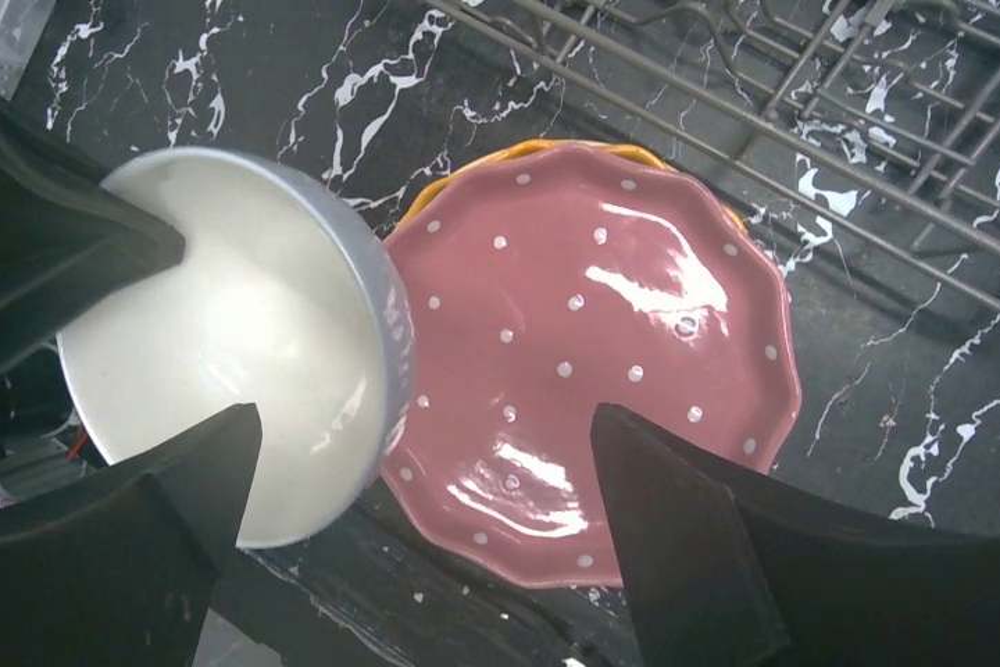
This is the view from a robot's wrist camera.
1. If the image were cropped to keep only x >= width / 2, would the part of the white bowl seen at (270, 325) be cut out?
Yes.
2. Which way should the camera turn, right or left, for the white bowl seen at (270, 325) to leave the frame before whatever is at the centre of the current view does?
Right.
